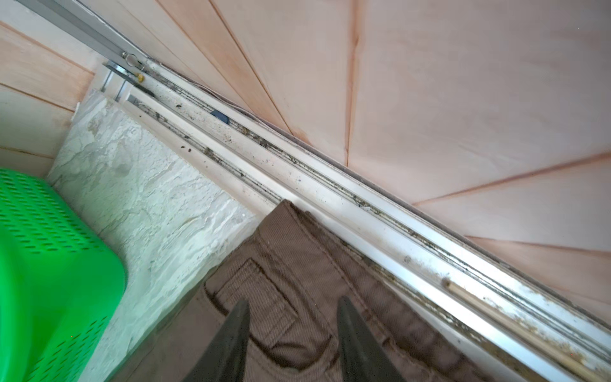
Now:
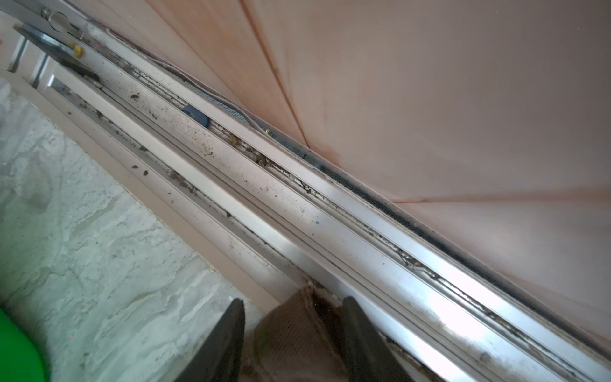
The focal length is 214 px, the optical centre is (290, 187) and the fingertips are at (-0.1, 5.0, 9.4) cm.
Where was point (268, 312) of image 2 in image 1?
[266, 215]
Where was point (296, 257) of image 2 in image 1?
[286, 197]
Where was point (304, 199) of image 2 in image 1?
[291, 166]
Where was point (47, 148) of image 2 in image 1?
[130, 136]
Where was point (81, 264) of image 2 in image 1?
[150, 205]
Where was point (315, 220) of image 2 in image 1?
[298, 179]
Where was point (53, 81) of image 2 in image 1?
[129, 96]
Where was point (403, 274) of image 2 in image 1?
[357, 211]
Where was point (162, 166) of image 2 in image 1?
[199, 147]
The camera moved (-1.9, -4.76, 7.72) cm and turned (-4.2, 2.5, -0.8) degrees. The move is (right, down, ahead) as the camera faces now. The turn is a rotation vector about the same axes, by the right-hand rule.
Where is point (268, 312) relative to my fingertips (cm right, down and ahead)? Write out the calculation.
Match in image 1: (266, 215)
Lens distortion: small
Without the rotation = (266, 215) rotated by (4.2, -2.5, 0.8) degrees = (256, 199)
Shift in y = 199 - 312 = -113 px
Pixels from centre = 199 - 187 = 12 px
Depth = (focal length × move down - pixels from centre × move ahead) / shift = (214 × (-4.76) - 12 × 7.72) / (-113) = (-1018.64 - 92.64) / (-113) = -1111.28 / (-113) = 9.8 cm
Right of the camera ≈ -1.0 cm
Down from the camera ≈ 5.4 cm
Offset = (right, down, depth) - fingertips = (-1.0, 5.4, 9.8) - (-0.1, 5.0, 9.4) = (-0.9, 0.4, 0.4) cm
Between the fingers? yes
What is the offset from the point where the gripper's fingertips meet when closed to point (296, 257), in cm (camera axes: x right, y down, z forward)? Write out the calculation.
Match in image 1: (286, 197)
Lens distortion: small
Without the rotation = (286, 197) rotated by (4.2, -2.5, 0.8) degrees = (277, 181)
Shift in y = 181 - 257 = -76 px
Pixels from centre = 181 - 187 = -6 px
Depth = (focal length × move down - pixels from centre × move ahead) / shift = (214 × (-4.76) - (-6) × 7.72) / (-76) = (-1018.64 - (-46.32)) / (-76) = -972.32 / (-76) = 12.8 cm
Right of the camera ≈ 0.4 cm
Down from the camera ≈ 3.9 cm
Offset = (right, down, depth) - fingertips = (0.4, 3.9, 12.8) - (-0.1, 5.0, 9.4) = (0.5, -1.1, 3.4) cm
Between the fingers? no
